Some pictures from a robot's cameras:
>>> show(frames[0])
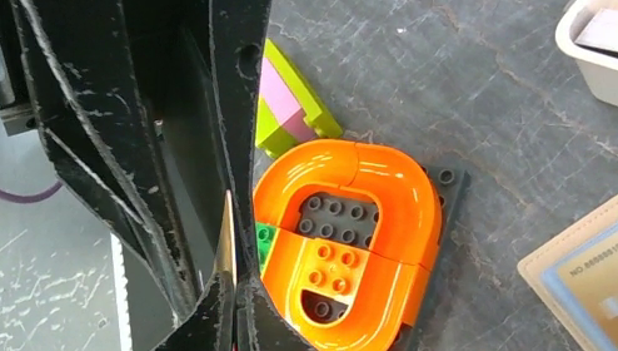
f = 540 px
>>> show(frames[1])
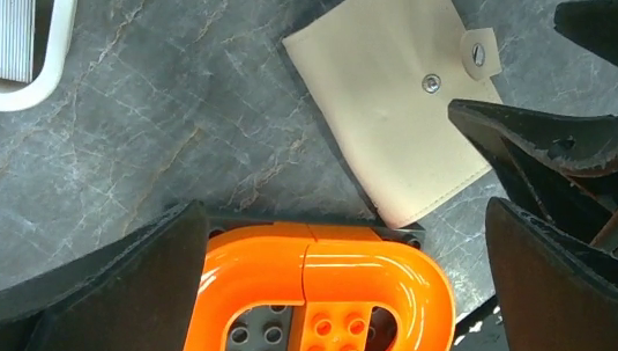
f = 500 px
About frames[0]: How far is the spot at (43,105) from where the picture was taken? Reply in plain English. 153 millimetres or so.
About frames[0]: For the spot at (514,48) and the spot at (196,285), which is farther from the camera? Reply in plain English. That would be the spot at (514,48).
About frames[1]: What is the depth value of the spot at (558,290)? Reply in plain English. It's 94 millimetres away.
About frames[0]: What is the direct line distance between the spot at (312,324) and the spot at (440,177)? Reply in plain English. It's about 113 millimetres.
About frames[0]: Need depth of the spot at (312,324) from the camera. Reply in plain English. About 307 millimetres from the camera.
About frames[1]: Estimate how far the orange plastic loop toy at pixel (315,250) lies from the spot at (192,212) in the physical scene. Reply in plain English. It comes to 94 millimetres.
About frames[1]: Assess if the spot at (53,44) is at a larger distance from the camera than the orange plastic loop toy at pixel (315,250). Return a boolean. False
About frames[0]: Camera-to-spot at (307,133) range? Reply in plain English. Close to 386 millimetres.
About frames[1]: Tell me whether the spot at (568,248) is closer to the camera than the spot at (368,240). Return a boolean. True
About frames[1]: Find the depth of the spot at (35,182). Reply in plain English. Looks like 215 millimetres.
